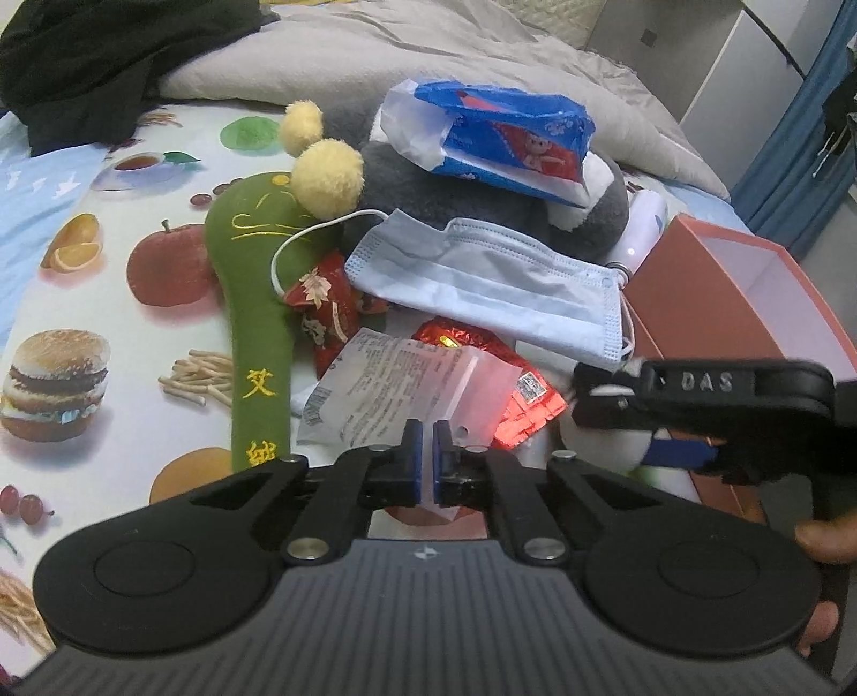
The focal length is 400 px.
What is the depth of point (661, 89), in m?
1.493
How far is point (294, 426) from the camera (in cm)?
21.2
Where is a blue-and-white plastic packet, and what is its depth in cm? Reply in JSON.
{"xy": [519, 141], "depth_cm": 24.6}
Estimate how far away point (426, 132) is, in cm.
21.1
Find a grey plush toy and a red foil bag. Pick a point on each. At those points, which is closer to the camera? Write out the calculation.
Grey plush toy: at (584, 235), depth ≈ 31.9 cm
Red foil bag: at (322, 295), depth ≈ 21.3 cm
Compare the depths: 21.3 < 31.9
Closer: red foil bag
